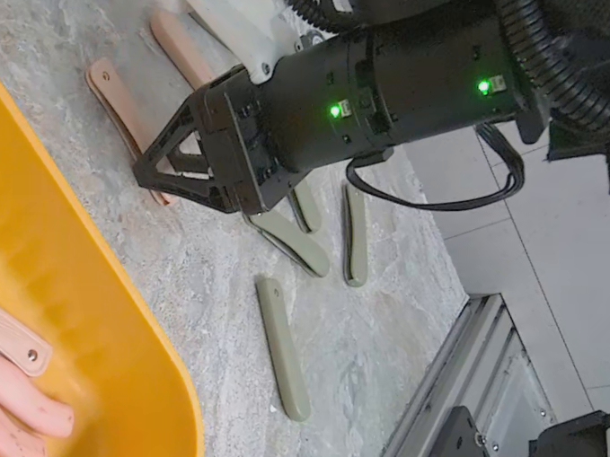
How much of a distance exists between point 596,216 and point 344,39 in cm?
51.9

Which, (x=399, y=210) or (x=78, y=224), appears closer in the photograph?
(x=78, y=224)

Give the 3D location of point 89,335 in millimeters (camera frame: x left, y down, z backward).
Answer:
(105, 50, -287)

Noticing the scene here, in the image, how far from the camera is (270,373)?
17.48 inches

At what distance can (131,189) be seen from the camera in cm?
37.7

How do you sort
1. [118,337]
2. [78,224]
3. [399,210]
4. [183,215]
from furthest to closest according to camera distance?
1. [399,210]
2. [183,215]
3. [118,337]
4. [78,224]

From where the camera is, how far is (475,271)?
82.8 centimetres

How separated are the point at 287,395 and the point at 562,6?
0.272m

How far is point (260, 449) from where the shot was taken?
0.413 metres

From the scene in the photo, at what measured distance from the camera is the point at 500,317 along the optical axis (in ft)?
2.624

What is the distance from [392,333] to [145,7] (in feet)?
1.136

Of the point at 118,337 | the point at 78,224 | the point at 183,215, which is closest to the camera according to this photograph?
the point at 78,224

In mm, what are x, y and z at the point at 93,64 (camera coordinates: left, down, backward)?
(131, -99, -375)

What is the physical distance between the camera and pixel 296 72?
332 mm

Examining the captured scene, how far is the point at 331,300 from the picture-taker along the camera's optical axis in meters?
0.537

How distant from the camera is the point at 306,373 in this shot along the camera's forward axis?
0.479 metres

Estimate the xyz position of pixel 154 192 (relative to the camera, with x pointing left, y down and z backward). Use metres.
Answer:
(0.097, -0.023, -0.394)

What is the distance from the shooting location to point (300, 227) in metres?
0.528

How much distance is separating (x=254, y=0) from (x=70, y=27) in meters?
0.122

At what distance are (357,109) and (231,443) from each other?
0.206 m

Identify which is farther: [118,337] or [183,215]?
[183,215]

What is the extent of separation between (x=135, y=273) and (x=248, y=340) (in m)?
0.107
